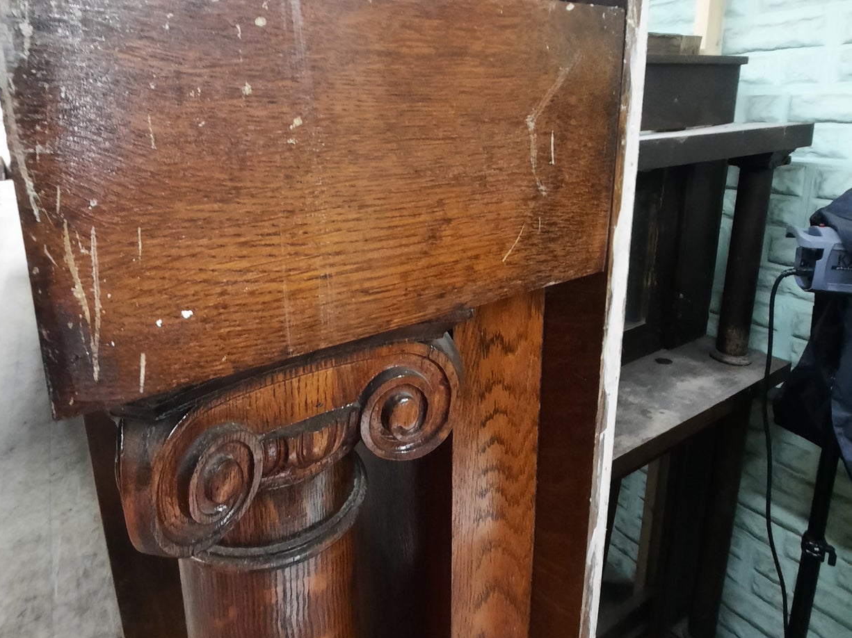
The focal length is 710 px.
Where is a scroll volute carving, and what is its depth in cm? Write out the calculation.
Location: (279, 438)
Opposite edges: (123, 499), (458, 363)
Size in the image = √((458 - 123)² + (499 - 363)²) = 362 px
Real size ≈ 19.7 cm
Depth = focal length · real size / size in the image = 710 · 19.7 / 362 = 38.6 cm
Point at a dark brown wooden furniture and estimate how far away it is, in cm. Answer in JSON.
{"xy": [691, 386], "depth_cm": 118.1}
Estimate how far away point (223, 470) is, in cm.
37.2
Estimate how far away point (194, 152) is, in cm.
31.4
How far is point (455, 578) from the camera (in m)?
0.551
